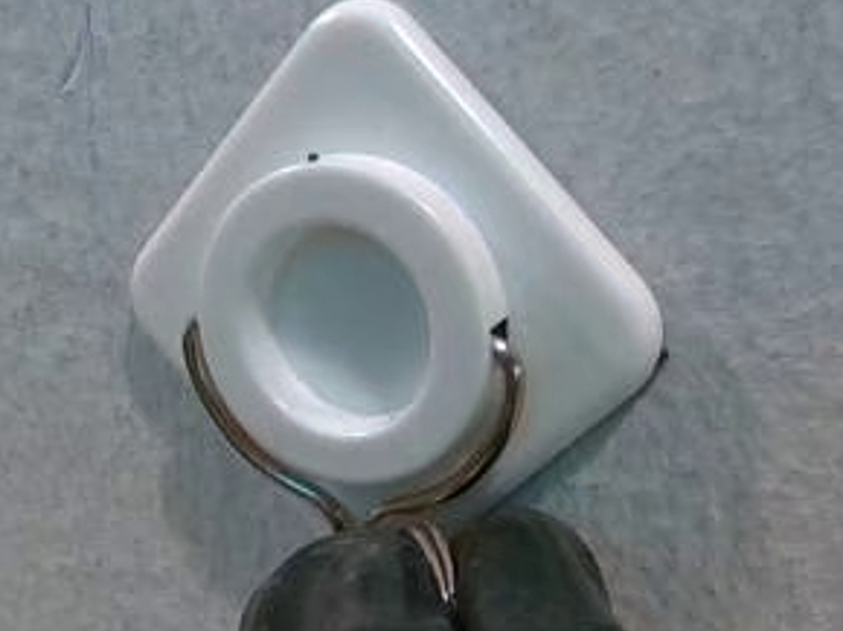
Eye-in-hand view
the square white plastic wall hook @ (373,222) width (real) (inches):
1.6
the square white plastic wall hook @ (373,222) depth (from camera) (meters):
0.097
